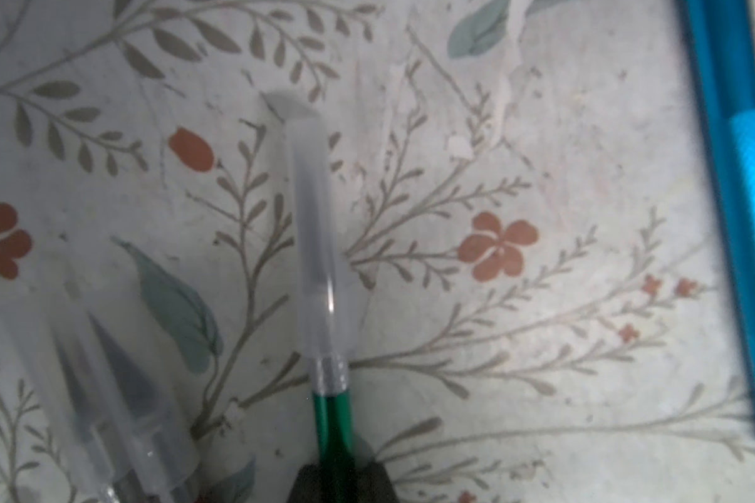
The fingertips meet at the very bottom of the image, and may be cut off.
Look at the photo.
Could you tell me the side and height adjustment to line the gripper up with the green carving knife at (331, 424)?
0.1cm left, then 2.0cm up.

